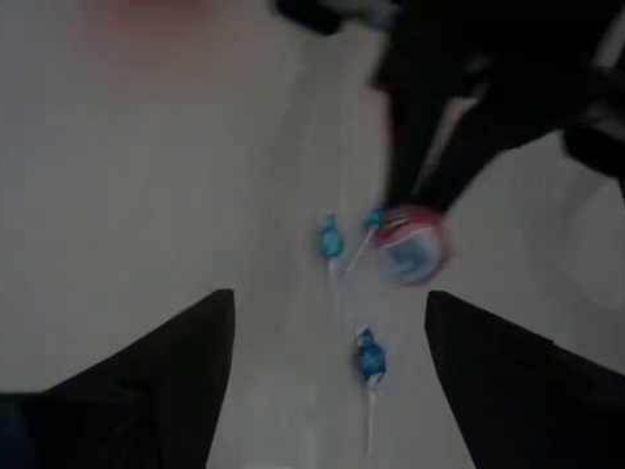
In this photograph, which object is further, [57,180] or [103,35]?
[103,35]

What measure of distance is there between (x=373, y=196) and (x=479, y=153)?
0.245 meters

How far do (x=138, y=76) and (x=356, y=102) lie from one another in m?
0.220

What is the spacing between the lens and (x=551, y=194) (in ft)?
1.600

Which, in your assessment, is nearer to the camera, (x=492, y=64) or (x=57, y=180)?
(x=492, y=64)

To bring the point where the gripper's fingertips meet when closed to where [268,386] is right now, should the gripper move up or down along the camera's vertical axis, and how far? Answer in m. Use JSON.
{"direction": "down", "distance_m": 0.086}

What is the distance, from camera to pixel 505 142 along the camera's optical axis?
0.516 ft

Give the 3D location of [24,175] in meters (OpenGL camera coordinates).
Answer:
(-0.215, 0.044, -0.305)

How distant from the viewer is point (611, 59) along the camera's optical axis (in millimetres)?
154

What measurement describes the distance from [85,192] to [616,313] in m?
0.506

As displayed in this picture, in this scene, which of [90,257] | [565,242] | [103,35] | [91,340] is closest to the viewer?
[91,340]

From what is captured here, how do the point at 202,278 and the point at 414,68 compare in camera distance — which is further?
the point at 202,278

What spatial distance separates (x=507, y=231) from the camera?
0.437m

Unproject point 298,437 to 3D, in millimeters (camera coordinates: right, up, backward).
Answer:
(-9, -137, -282)

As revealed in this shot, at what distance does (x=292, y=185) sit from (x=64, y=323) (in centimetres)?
20.8

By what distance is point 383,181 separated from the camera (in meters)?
0.413

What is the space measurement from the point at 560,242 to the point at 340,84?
0.291 meters

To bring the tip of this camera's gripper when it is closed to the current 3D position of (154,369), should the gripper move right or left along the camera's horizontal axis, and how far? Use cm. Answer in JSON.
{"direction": "left", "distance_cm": 3.1}

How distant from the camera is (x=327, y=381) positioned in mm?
306

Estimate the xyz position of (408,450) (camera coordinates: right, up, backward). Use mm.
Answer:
(68, -155, -302)

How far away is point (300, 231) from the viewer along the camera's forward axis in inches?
14.10

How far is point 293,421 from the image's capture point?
286mm

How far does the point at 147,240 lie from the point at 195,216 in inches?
1.65

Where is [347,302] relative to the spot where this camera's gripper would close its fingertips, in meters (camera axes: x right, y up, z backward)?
(0.021, -0.035, -0.231)

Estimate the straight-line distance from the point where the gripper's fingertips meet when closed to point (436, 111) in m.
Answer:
0.089

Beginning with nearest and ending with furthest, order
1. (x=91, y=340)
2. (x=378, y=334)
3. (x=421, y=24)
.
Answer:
(x=421, y=24)
(x=91, y=340)
(x=378, y=334)

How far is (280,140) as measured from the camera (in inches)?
15.69
